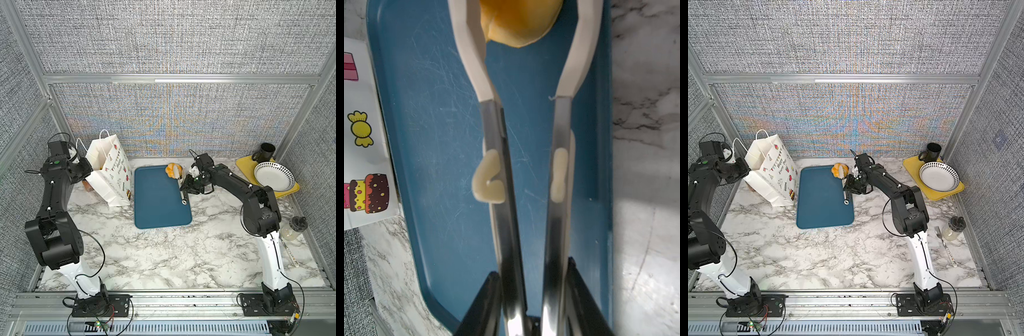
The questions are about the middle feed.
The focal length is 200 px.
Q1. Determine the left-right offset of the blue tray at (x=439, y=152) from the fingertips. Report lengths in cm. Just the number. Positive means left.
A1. 9.6

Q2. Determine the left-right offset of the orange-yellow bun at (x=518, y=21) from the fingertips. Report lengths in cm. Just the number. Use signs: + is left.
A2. 0.7

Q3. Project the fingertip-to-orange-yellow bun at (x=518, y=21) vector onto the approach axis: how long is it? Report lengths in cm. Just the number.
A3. 5.7

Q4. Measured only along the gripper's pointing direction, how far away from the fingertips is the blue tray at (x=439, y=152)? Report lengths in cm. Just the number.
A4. 12.7

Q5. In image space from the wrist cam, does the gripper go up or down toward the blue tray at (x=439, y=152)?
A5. up

